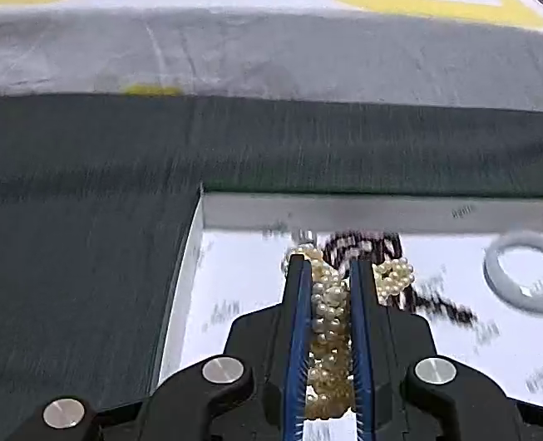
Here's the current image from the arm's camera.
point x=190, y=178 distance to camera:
408 millimetres
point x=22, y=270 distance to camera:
311 millimetres
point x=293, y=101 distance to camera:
517 millimetres
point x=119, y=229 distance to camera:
351 millimetres
